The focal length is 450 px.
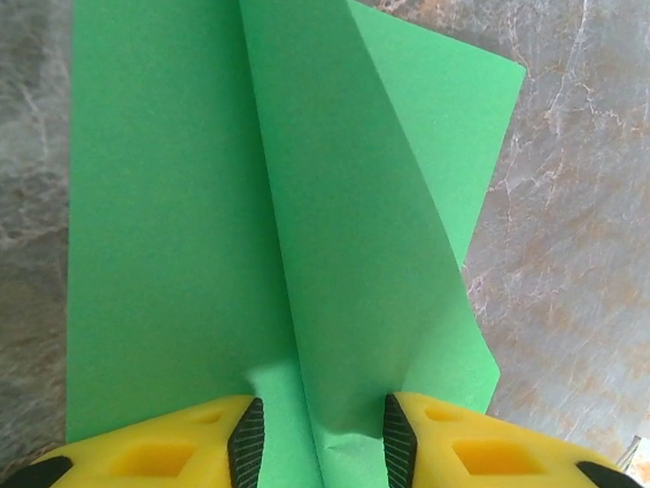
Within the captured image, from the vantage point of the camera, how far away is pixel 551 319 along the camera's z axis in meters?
0.198

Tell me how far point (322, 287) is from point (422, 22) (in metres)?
0.054

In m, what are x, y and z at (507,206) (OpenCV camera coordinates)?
(0.054, -0.011, 0.135)

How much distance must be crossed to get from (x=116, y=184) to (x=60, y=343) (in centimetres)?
2.4

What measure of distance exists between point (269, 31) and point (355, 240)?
0.038 m

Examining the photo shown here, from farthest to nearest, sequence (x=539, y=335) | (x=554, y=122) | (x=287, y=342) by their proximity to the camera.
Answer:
(x=539, y=335), (x=554, y=122), (x=287, y=342)

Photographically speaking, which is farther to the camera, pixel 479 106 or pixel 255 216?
pixel 479 106

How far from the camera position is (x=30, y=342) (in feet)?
0.196

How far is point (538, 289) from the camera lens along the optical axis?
0.572ft

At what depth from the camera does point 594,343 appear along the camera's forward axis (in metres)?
0.262

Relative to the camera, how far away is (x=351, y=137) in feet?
0.252

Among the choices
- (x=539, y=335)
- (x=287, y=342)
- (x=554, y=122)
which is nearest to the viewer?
(x=287, y=342)

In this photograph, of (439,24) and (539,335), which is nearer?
(439,24)

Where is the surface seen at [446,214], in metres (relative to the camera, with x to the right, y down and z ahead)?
(0.030, -0.007, 0.112)

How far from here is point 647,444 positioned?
1.983 feet

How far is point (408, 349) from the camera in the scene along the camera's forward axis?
9.5 cm

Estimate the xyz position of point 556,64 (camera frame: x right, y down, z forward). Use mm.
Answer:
(64, -50, 126)

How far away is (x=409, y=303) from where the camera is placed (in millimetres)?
91

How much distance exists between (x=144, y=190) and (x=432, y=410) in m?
0.061

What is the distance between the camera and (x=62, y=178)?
0.056 meters

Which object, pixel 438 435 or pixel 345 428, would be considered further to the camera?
pixel 345 428

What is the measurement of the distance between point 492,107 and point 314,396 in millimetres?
79
